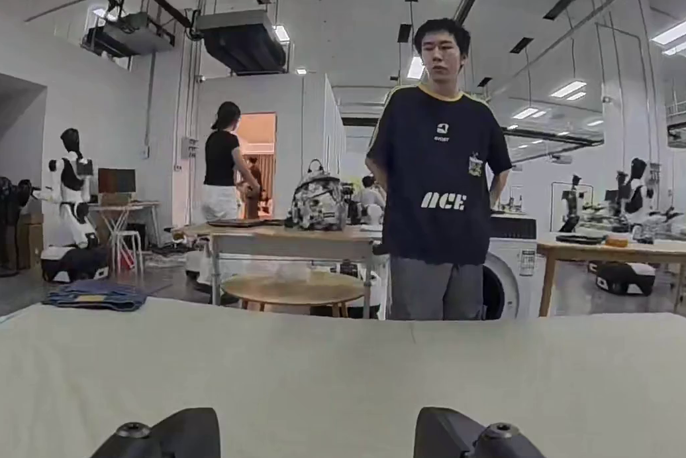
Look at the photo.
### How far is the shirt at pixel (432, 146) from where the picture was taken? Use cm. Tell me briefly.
The shirt at pixel (432, 146) is at a depth of 124.7cm.

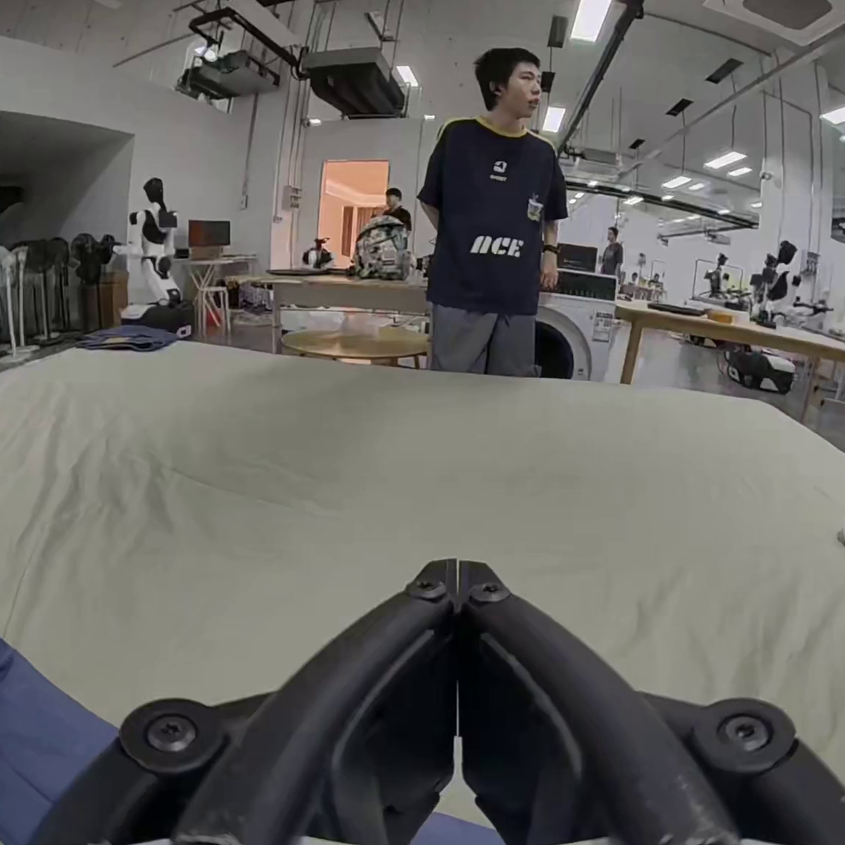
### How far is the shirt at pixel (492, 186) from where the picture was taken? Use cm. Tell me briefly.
The shirt at pixel (492, 186) is at a depth of 121.1cm.

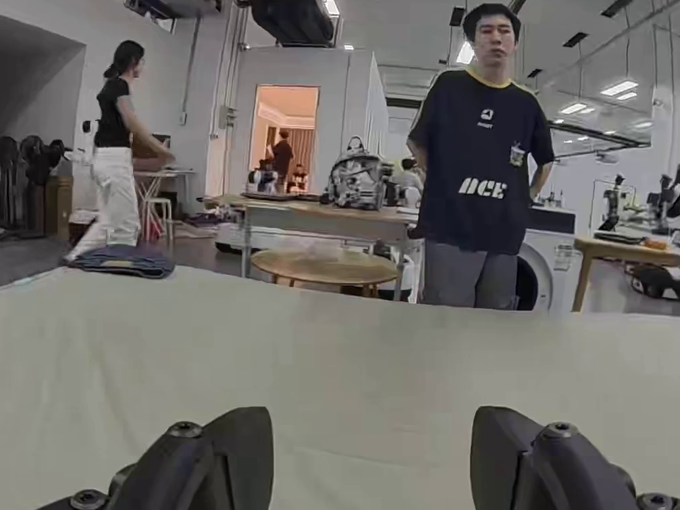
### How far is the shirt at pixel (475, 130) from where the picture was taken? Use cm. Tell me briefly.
The shirt at pixel (475, 130) is at a depth of 125.9cm.

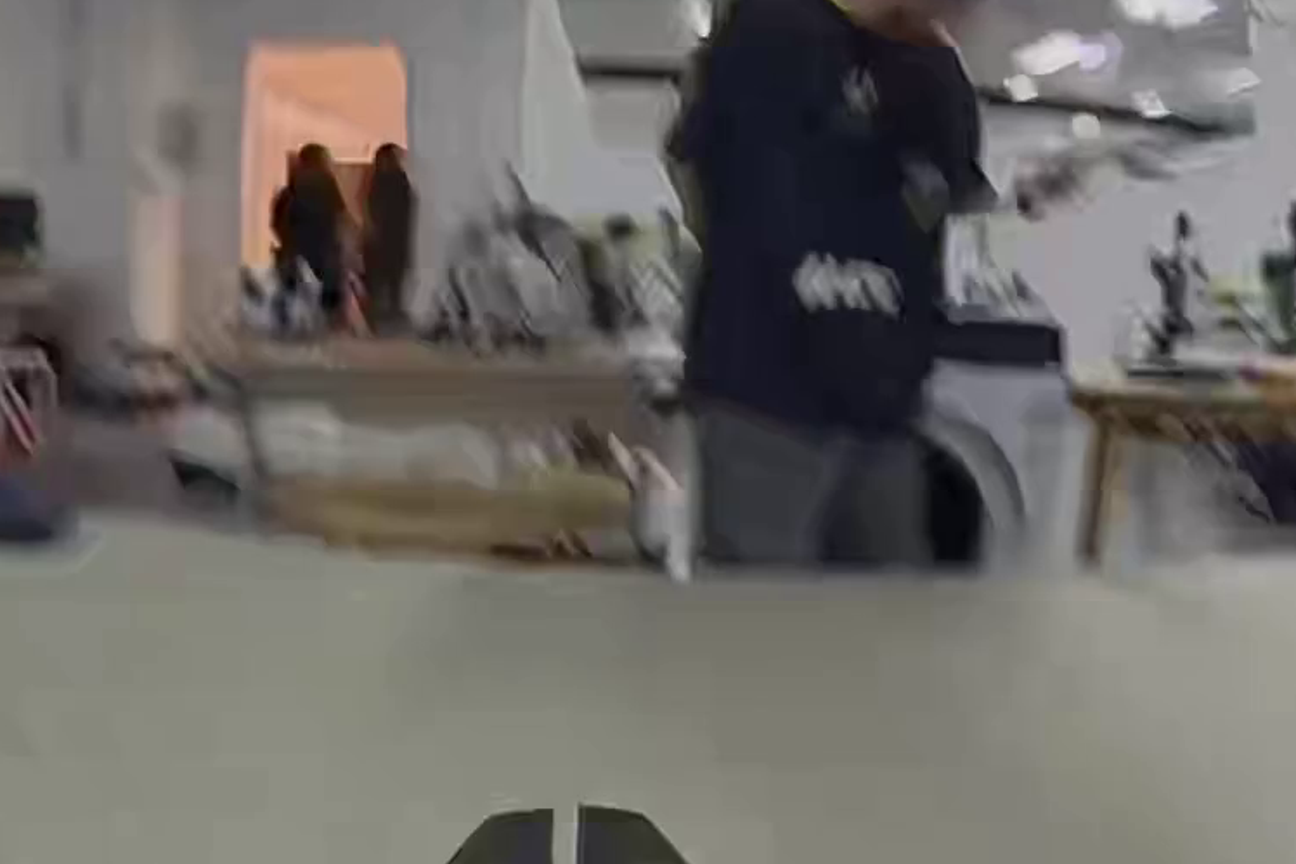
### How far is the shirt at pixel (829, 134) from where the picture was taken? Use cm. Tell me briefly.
The shirt at pixel (829, 134) is at a depth of 130.9cm.

